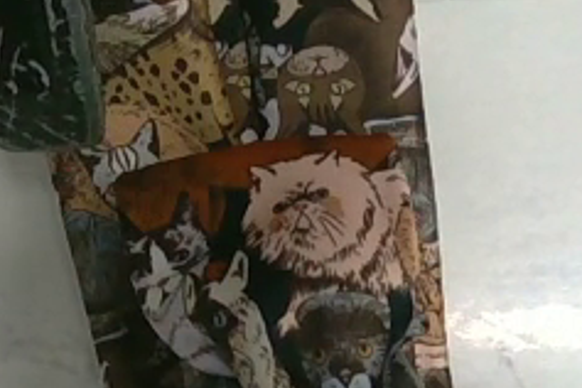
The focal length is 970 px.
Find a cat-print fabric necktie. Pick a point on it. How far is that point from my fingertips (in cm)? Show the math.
Where the fingertips would meet: at (310, 375), depth ≈ 14.9 cm
Cat-print fabric necktie: at (249, 212), depth ≈ 13.2 cm
Ahead = object depth − fingertip depth = 13.2 − 14.9 = -1.7 cm
Right of the fingertips ≈ -0.8 cm
Down from the fingertips ≈ -2.4 cm
Total distance = √(ahead² + right² + down²) = √((-1.7)² + (-0.8)² + (-2.4)²) = 3.0 cm
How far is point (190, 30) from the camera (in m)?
0.145
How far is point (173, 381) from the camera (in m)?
0.157
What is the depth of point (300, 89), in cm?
14.9
